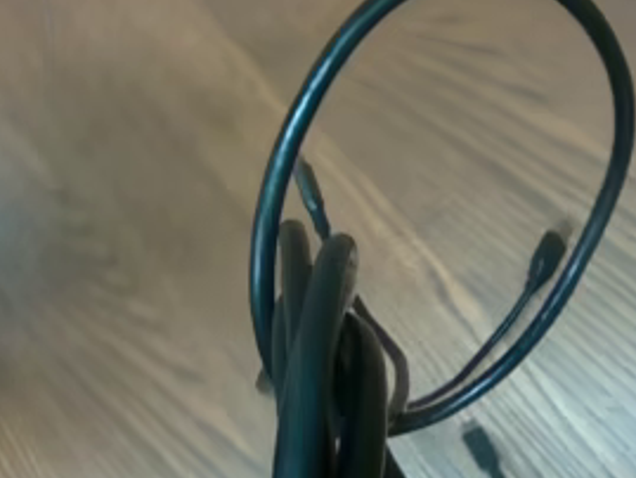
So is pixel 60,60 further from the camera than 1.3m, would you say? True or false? false
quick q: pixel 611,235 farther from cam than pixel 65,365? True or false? false
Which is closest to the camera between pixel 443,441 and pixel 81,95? pixel 443,441
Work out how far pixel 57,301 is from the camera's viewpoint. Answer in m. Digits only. 0.541
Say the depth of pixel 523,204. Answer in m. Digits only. 0.470
